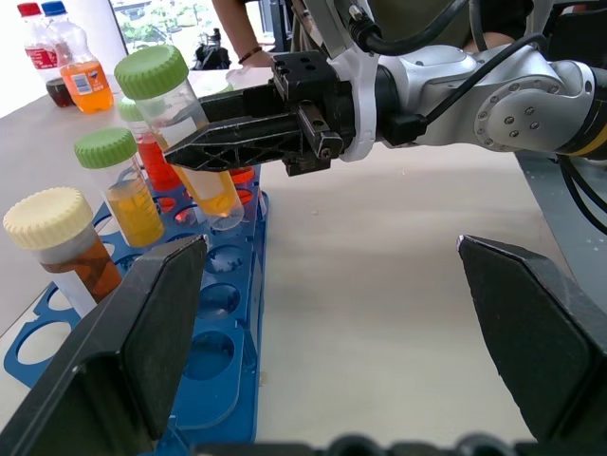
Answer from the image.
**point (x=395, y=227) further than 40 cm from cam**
no

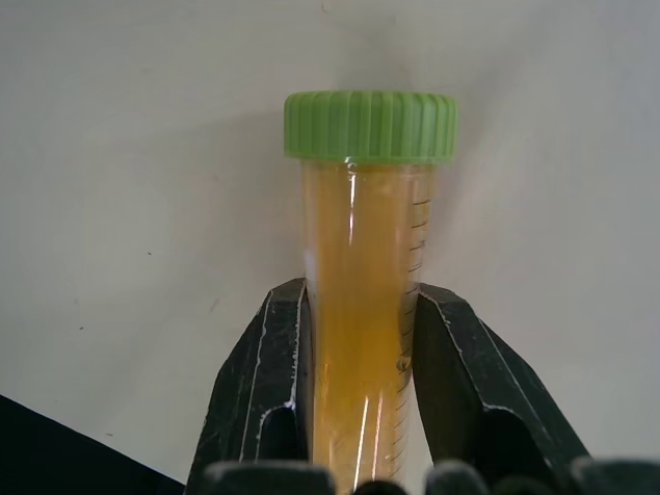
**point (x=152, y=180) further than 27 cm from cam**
no

